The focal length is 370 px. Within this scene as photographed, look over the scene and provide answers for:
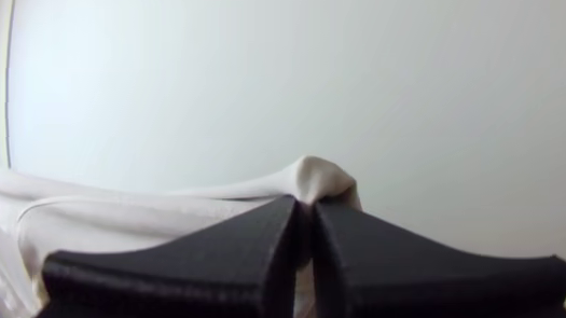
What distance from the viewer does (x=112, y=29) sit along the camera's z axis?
785 millimetres

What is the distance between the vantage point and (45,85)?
903 mm

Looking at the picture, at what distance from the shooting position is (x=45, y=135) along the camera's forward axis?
3.009ft

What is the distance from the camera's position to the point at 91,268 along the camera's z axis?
0.138 ft

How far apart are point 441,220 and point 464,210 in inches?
1.66

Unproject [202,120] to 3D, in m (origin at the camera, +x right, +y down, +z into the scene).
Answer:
(-0.158, -0.074, 0.712)

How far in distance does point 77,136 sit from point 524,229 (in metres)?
1.015

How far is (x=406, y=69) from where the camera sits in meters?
0.568

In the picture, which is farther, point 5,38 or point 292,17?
point 5,38

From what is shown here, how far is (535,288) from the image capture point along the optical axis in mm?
38

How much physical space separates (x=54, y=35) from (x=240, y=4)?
0.625 m

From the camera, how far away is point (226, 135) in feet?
2.287

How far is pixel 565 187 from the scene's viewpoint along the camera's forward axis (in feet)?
1.640

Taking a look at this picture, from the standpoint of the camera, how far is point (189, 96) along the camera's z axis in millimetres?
717

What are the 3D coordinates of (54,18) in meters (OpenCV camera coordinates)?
(-0.678, -0.380, 0.876)

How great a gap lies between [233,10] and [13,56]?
0.889 meters

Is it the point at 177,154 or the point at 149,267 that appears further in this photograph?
the point at 177,154

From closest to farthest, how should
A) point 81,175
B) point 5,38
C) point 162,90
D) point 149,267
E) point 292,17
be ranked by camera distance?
1. point 149,267
2. point 292,17
3. point 162,90
4. point 81,175
5. point 5,38

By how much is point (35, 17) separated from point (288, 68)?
894 millimetres

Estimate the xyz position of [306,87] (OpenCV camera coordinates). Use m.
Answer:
(0.041, -0.123, 0.631)

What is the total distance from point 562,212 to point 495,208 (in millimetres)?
134

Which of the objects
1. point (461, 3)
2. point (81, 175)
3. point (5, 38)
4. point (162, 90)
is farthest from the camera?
point (5, 38)
